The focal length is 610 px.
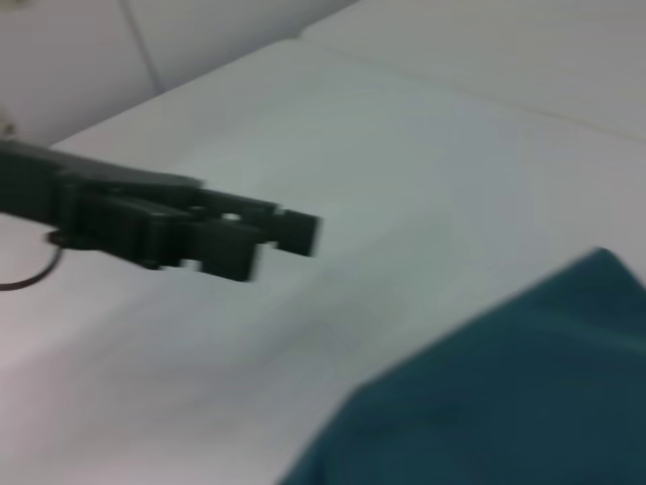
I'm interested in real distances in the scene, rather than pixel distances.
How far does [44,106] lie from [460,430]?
2.056 feet

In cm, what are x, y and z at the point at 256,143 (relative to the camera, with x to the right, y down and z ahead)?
(-6.6, -9.3, 55.9)

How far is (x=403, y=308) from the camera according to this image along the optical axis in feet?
1.130

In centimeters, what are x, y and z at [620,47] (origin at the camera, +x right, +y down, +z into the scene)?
(24.4, -16.6, 51.8)

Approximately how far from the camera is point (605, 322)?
30.1 centimetres

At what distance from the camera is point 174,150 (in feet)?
1.949

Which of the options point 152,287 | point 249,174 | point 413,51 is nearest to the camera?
point 152,287

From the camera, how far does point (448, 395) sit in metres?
0.289

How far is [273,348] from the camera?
347mm

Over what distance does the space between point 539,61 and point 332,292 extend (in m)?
0.310

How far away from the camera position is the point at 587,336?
0.296m

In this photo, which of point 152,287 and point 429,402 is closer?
point 429,402

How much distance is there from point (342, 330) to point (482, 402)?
0.091 m

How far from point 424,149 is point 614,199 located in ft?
0.491

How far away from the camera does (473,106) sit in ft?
1.661

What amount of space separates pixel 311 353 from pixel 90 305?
0.182 meters

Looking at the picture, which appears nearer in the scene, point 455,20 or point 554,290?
point 554,290

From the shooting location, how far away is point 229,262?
23.3cm

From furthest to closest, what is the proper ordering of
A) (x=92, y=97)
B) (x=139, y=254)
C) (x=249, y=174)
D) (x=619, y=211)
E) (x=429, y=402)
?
1. (x=92, y=97)
2. (x=249, y=174)
3. (x=619, y=211)
4. (x=429, y=402)
5. (x=139, y=254)

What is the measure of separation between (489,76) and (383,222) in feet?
0.698

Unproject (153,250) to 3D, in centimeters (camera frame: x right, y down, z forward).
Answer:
(-6.5, 0.2, 22.9)

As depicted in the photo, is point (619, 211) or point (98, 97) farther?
point (98, 97)

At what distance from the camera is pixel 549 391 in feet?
0.912
